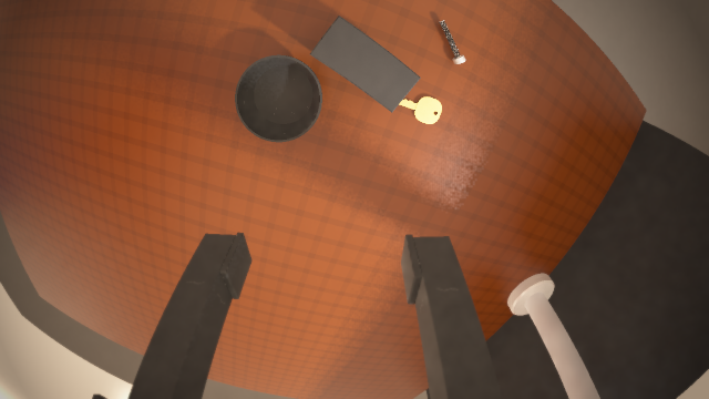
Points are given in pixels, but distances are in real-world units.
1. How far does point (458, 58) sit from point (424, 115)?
Around 6.3 centimetres.
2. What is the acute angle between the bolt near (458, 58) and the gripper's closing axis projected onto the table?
Around 61°.
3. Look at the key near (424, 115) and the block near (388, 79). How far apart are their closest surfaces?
Around 0.4 centimetres.
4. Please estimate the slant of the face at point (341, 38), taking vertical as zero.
Around 90°.
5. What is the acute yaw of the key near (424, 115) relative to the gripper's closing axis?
Around 17°.
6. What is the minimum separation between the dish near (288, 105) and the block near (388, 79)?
Around 0.9 centimetres.
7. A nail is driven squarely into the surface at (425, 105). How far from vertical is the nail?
Around 1°.
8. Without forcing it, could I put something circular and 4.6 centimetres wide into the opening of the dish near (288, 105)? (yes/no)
Yes.
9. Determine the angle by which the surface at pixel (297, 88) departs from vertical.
Around 90°.
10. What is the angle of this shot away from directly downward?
Around 30°.
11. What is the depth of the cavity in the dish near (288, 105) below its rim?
Around 2.4 centimetres.
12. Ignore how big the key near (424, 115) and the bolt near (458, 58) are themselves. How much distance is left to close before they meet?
Around 3.8 centimetres.
